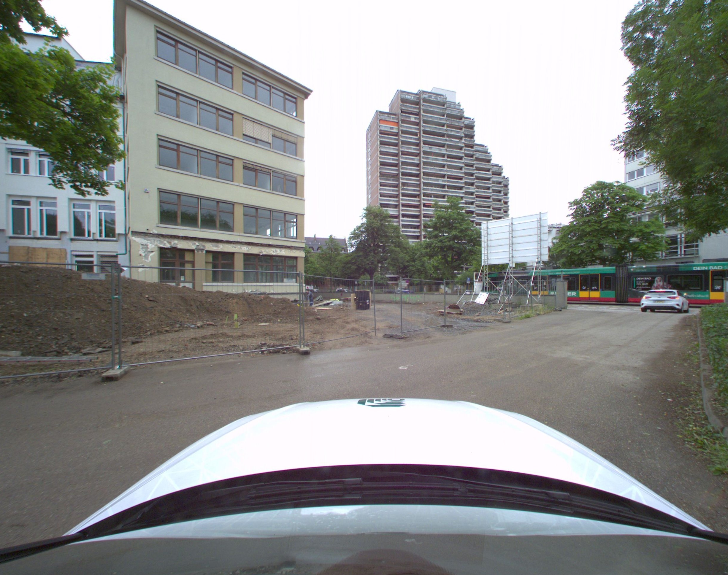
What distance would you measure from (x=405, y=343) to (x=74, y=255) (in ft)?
98.1

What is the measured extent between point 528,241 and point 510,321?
1044 centimetres

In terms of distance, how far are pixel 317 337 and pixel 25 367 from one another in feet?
20.9

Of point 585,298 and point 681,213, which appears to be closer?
point 681,213

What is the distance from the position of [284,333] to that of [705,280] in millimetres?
29204

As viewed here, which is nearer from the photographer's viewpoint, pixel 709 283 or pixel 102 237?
pixel 709 283

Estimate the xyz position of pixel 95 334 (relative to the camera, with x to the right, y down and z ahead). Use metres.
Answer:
(-7.81, 1.35, 8.76)

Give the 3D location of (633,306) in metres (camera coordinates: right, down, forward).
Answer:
(21.75, 1.52, 22.20)

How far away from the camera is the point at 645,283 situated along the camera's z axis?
22912mm

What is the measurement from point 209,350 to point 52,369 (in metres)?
2.71

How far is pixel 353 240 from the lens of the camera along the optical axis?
38.8 m

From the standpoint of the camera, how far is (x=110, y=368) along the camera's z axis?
5.84m

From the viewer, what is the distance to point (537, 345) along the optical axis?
7.56m

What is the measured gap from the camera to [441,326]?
480 inches

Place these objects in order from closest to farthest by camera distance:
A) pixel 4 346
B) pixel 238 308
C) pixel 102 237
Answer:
pixel 4 346, pixel 238 308, pixel 102 237

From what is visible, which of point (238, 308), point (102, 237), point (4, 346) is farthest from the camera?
point (102, 237)

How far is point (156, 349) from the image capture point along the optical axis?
7.49 m

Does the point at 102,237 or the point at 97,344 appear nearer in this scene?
the point at 97,344

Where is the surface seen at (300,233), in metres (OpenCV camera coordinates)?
(-6.20, -5.29, 28.82)

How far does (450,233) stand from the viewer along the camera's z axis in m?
28.6

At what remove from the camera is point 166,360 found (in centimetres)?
642

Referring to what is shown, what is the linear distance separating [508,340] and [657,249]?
3386 cm

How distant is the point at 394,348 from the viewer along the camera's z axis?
7.55 metres
